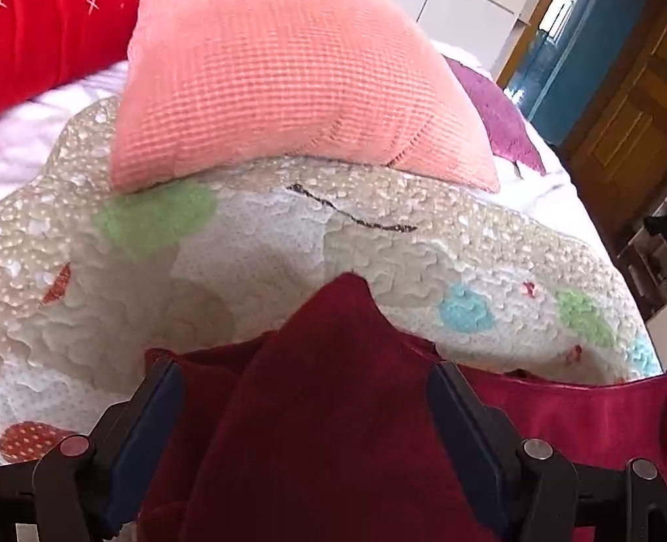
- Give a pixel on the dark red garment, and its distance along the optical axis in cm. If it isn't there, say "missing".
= (343,464), 16.8cm
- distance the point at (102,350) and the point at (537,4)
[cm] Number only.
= 276.4
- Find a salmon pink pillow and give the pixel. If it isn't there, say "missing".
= (277,62)
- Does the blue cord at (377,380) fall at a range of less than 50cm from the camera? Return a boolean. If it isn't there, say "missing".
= missing
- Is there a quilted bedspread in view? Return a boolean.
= true
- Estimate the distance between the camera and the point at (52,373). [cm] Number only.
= 17.7
